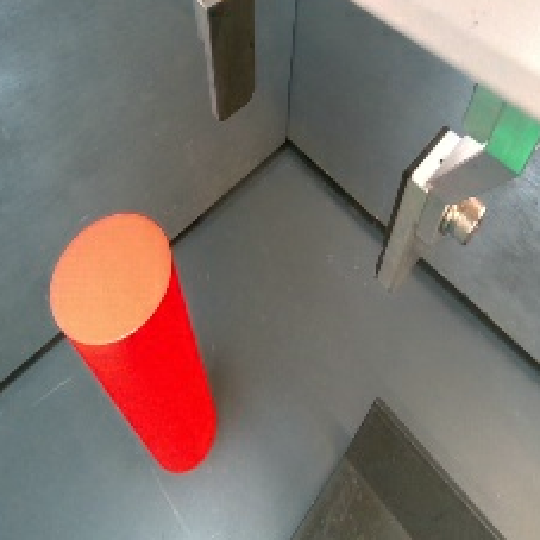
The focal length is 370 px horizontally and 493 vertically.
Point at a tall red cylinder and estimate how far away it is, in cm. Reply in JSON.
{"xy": [117, 296], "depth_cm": 15.0}
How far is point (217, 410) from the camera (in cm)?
28.1
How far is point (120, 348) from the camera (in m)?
0.145
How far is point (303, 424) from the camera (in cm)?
27.7
